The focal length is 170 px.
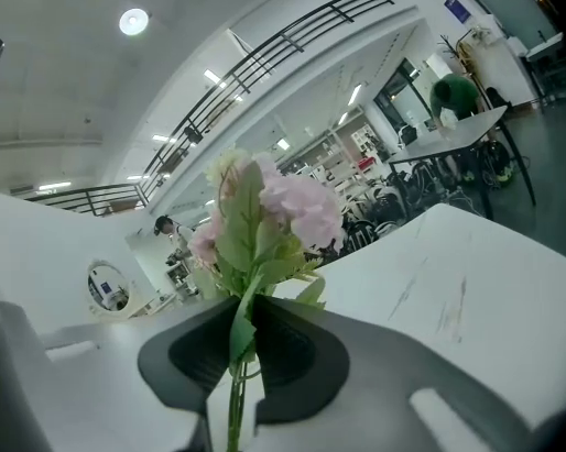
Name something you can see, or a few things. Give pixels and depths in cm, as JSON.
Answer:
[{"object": "stems", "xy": [237, 349], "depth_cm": 8.8}, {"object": "blooms", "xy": [272, 207], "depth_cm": 8.4}]

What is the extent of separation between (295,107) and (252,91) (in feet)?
3.252

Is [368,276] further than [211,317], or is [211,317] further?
[368,276]

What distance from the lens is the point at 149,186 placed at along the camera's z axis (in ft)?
11.956

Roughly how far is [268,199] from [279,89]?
3.104m

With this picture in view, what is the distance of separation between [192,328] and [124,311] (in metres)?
2.170

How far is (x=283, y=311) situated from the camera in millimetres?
87

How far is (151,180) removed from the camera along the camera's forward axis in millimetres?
3609

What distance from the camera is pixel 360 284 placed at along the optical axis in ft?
1.388

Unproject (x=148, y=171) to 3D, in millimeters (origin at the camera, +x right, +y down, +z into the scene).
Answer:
(-3553, -1449, 3376)

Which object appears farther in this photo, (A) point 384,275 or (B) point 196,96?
(B) point 196,96

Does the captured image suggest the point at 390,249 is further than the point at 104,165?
No

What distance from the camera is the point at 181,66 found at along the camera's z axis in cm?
230.9

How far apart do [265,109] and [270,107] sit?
3.27 inches

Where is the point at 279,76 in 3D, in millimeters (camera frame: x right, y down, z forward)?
(36, -2401, 2103)

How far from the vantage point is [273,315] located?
0.086 metres

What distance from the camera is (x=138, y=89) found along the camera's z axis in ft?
7.404

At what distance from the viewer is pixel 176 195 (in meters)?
3.206
